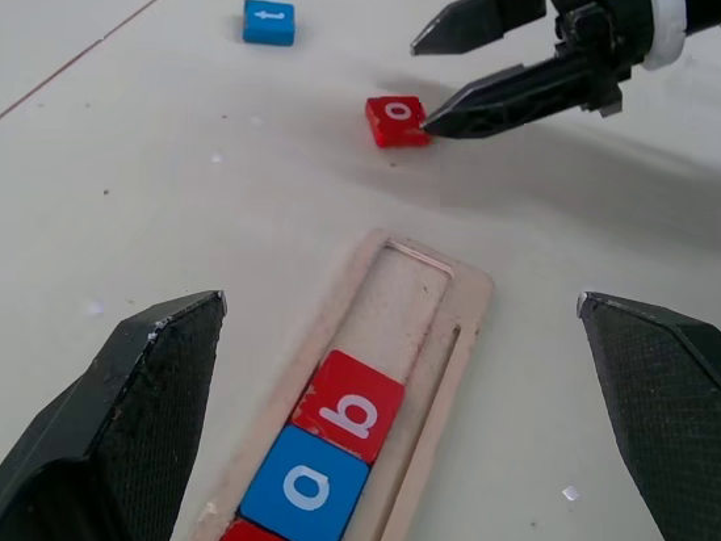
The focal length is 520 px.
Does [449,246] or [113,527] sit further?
[449,246]

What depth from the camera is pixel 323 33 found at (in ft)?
1.024

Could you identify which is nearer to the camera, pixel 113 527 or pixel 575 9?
pixel 113 527

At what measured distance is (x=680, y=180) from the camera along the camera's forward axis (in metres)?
0.299

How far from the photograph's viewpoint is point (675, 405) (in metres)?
0.073

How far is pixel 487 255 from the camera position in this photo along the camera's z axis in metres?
0.239

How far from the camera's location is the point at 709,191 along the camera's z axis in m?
0.298

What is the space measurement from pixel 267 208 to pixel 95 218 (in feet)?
0.230

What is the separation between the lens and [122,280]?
0.196 meters

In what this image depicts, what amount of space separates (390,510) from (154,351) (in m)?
0.123

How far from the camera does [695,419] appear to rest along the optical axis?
0.226 feet

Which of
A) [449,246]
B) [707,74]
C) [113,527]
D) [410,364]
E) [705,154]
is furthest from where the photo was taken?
[707,74]

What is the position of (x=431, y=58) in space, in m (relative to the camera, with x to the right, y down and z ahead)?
(0.044, -0.130, 0.319)

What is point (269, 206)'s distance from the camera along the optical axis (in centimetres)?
23.0

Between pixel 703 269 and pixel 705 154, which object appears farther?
pixel 705 154

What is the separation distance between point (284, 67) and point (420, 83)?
0.259 feet

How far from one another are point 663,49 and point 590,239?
0.088 metres

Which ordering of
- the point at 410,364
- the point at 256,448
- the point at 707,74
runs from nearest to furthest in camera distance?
the point at 256,448
the point at 410,364
the point at 707,74

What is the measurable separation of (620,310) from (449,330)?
0.124m

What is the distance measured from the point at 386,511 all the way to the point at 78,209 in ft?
0.547

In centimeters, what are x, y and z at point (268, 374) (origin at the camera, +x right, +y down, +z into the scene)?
(-3.3, 3.8, 18.6)

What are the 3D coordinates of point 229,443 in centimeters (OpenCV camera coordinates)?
(-4.3, 5.7, 17.0)

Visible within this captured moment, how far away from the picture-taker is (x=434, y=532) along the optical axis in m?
0.168
